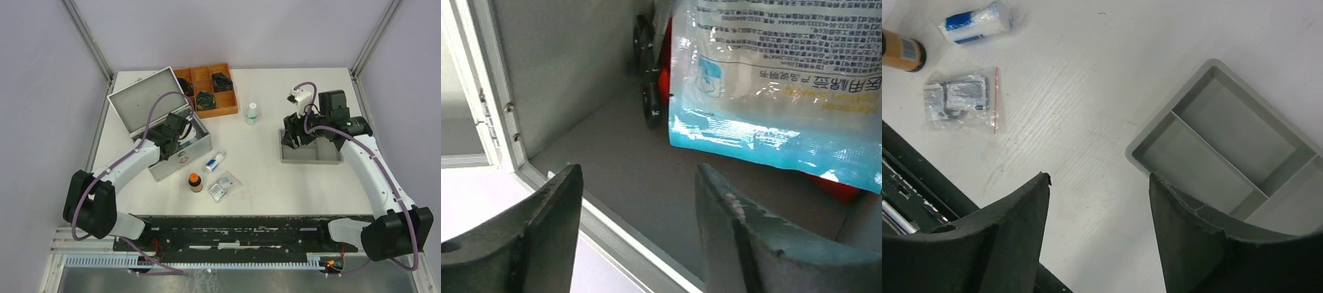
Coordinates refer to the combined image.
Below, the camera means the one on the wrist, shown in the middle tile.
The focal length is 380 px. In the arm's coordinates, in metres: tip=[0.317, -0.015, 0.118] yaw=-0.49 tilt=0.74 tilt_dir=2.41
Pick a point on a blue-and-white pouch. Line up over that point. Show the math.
Blue-and-white pouch: at (792, 36)
Where the gripper would land: (688, 125)
Offset right in the image ~ 0.031 m
Offset up in the image ~ 0.050 m
Image right, in the arm's axes = (cos(yaw), sin(yaw)) = (cos(-0.49), sin(-0.49)) = (0.882, -0.471)
Image up, in the arm's axes = (-sin(yaw), cos(yaw)) = (0.471, 0.882)
Move = offset right * image right + offset up * image up = 0.031 * (0.882, -0.471) + 0.050 * (0.471, 0.882) = (0.051, 0.029) m
Goal = tip + move = (0.317, -0.015) + (0.051, 0.029) = (0.368, 0.014) m
Distance to move = sqrt(0.051**2 + 0.029**2) = 0.059 m
Lined up to begin with (within 0.02 m)? 0.059 >= 0.02, so no
